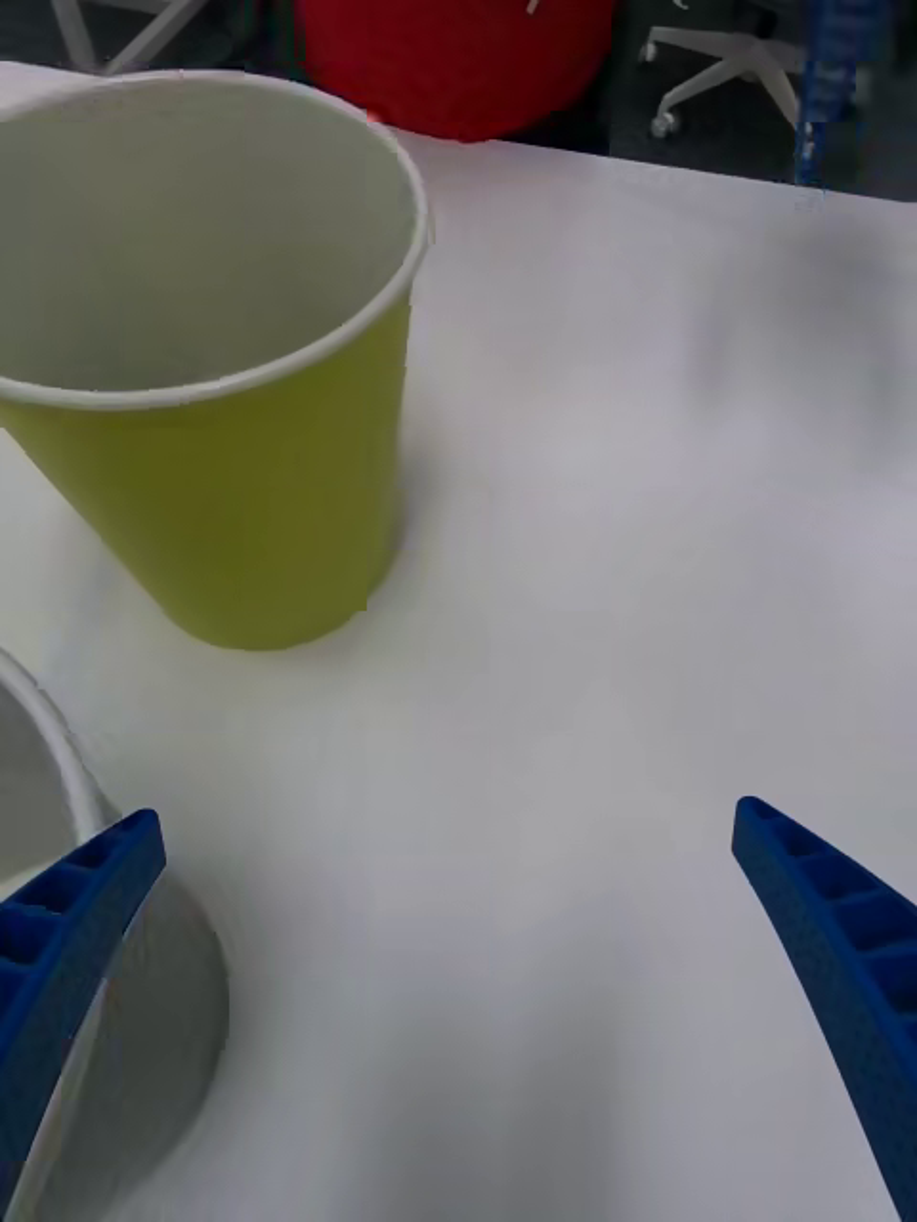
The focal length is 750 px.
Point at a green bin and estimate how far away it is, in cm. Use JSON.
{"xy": [249, 457], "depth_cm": 27.9}
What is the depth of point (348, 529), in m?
0.376
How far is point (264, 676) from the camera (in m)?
0.441
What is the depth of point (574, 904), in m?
0.384
